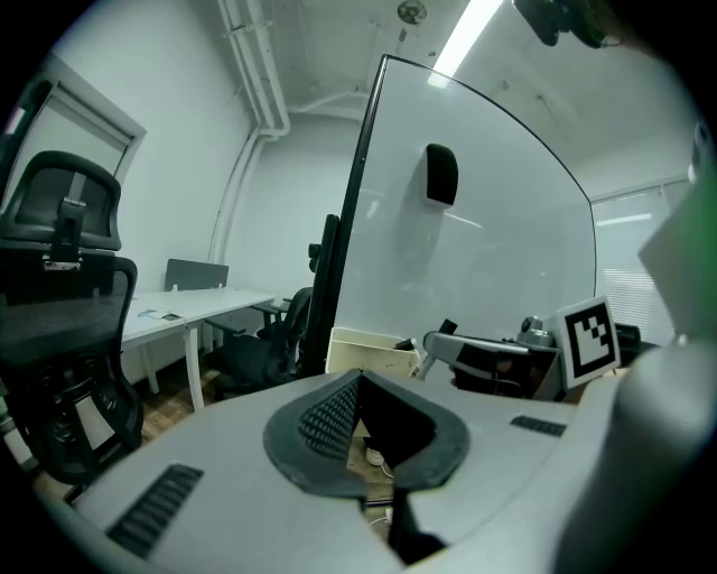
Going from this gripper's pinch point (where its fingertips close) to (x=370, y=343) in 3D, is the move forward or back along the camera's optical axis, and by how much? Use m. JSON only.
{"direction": "forward", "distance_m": 0.145}

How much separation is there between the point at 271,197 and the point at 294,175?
0.375 m

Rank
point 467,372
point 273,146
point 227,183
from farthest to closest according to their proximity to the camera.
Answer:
point 273,146, point 227,183, point 467,372

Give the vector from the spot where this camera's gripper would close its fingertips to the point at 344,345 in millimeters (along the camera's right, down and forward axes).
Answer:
(-25, 22, 99)

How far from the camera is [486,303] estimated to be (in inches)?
11.15

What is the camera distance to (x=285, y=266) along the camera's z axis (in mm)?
1785

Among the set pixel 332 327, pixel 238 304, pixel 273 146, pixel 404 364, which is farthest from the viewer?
pixel 273 146

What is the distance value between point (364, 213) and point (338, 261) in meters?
0.087

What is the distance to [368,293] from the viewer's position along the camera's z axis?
10.28 inches

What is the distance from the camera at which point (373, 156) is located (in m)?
0.250

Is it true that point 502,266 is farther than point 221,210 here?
No

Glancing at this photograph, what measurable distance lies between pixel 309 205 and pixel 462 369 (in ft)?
6.541

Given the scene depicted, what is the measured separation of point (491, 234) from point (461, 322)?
185mm

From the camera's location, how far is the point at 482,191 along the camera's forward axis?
27.2 centimetres

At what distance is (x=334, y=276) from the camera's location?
25.1 centimetres

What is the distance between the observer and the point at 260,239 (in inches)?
68.87

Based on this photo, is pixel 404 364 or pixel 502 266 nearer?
pixel 404 364

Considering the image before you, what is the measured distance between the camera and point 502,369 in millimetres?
109

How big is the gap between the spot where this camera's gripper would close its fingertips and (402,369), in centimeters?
13.0

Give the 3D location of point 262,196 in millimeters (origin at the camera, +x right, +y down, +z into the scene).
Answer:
(-1128, -1075, 1719)

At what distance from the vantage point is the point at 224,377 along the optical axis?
122.6 centimetres

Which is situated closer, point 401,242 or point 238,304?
point 401,242

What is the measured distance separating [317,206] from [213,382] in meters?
2.027

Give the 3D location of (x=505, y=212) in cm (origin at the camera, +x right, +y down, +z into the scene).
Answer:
(32.1, -16.2, 28.0)

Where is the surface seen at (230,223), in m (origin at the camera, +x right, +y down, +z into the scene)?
(-1.488, -0.742, 1.637)

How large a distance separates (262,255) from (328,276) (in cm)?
186.9

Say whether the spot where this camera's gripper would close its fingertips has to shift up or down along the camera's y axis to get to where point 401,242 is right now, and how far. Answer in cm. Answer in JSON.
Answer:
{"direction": "up", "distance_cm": 12.5}
